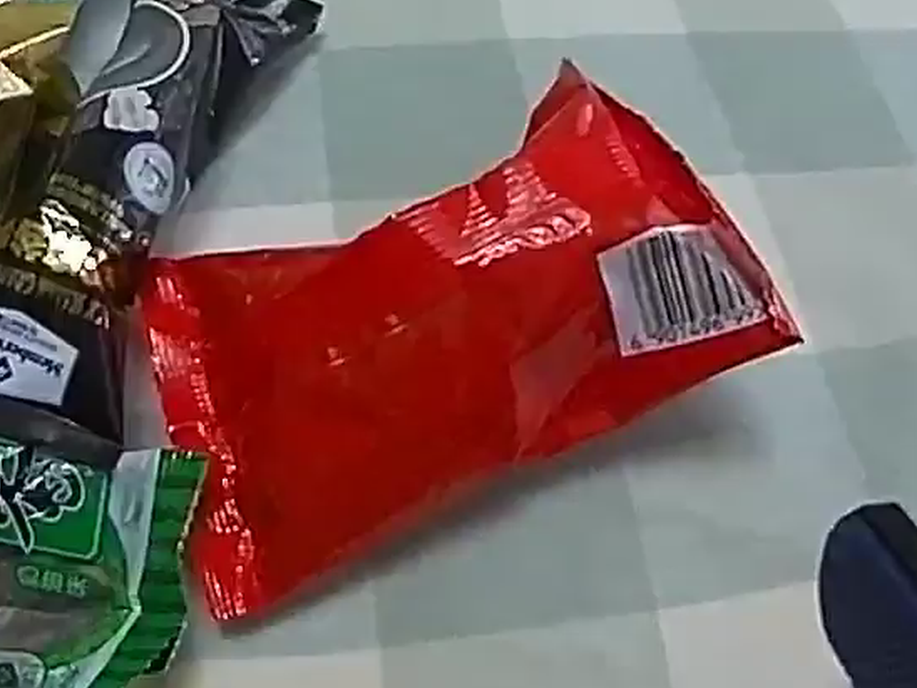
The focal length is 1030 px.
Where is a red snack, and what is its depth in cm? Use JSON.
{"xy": [544, 302], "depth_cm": 17.8}
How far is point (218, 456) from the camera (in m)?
0.190
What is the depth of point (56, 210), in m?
0.192
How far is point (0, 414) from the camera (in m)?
0.181
